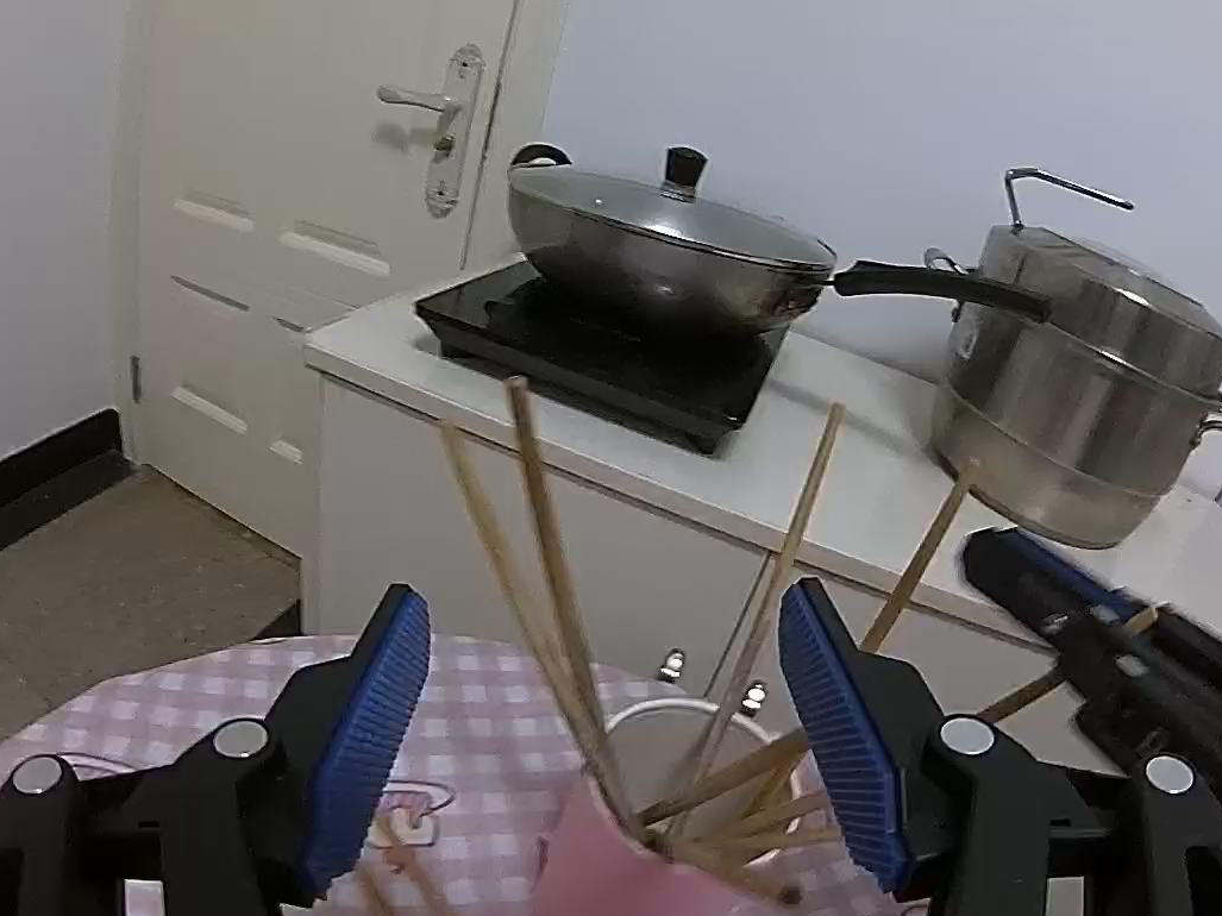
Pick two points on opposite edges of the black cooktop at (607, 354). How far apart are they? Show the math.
True span: about 28.2 cm
Edges: (414, 305), (757, 393)
Apparent span = sqrt((757 - 414)^2 + (393 - 305)^2) = 354 px
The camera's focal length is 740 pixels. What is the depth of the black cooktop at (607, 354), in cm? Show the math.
Depth = focal length * true span / apparent span = 740 * 28.2 / 354 = 58.9 cm
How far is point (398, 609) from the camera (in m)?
0.111
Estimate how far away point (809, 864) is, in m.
0.312
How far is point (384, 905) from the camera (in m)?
0.249
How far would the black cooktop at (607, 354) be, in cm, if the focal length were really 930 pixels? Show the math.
Depth = focal length * true span / apparent span = 930 * 28.2 / 354 = 74.1 cm
